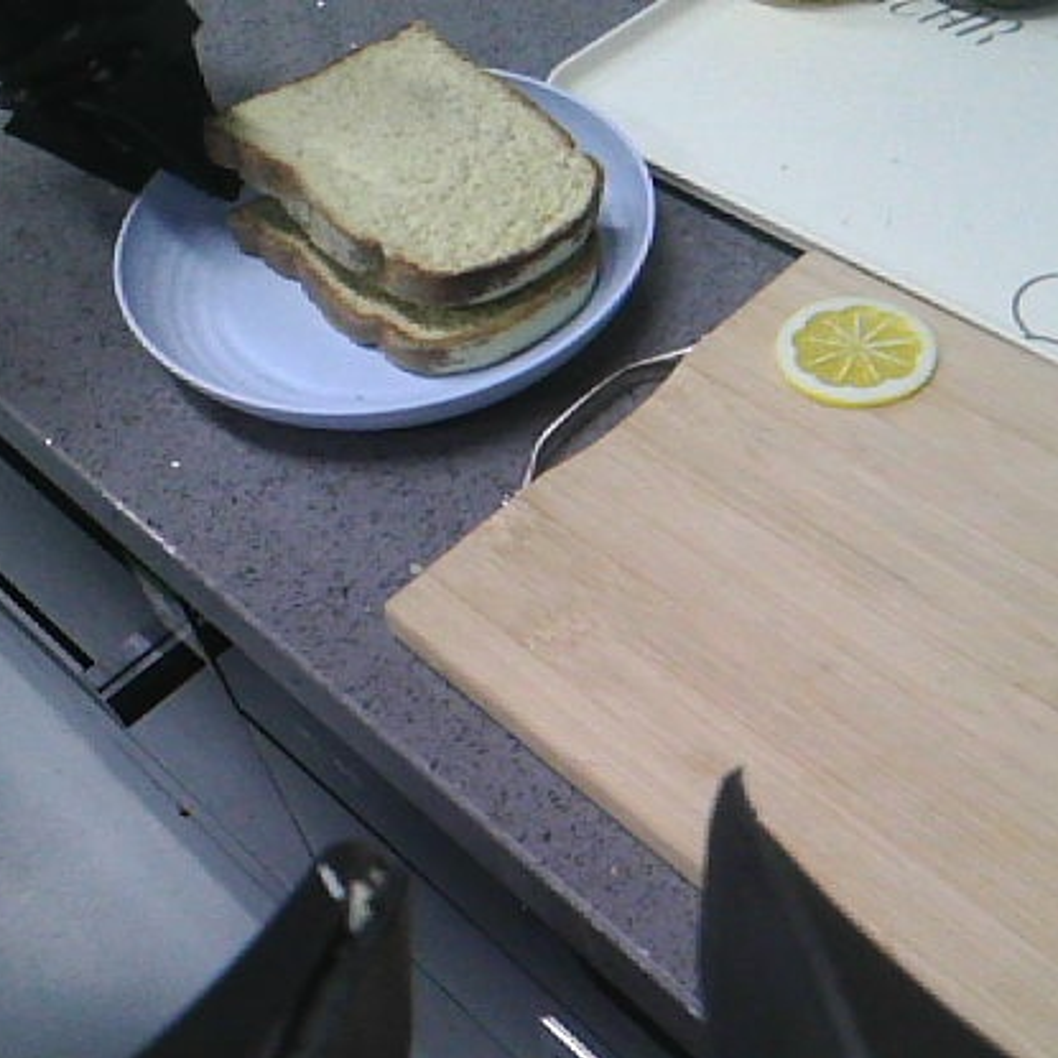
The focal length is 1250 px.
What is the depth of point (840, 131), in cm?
57.6
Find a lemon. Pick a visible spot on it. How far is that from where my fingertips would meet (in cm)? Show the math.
Where the fingertips would meet: pixel (554, 926), depth ≈ 11.7 cm
Lemon: pixel (850, 350), depth ≈ 46.6 cm
Forward = object depth - fingertip depth = 46.6 - 11.7 = 34.9 cm
Right of the fingertips ≈ 11.9 cm
Down from the fingertips ≈ -11.8 cm
Total distance = √(forward² + right² + down²) = √(34.9² + 11.9² + (-11.8)²) = 38.7 cm
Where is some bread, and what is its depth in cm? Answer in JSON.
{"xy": [432, 179], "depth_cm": 49.0}
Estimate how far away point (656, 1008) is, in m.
0.364
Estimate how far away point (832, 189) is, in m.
0.552
